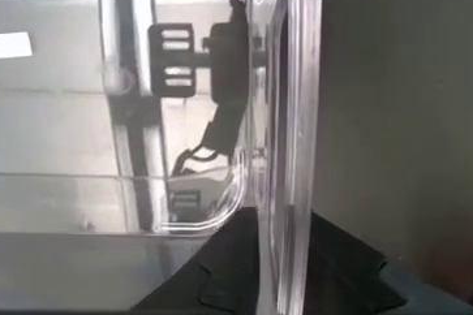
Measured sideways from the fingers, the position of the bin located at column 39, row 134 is ninety-eight millimetres left.
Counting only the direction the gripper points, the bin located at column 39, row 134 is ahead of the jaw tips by eighty-two millimetres.
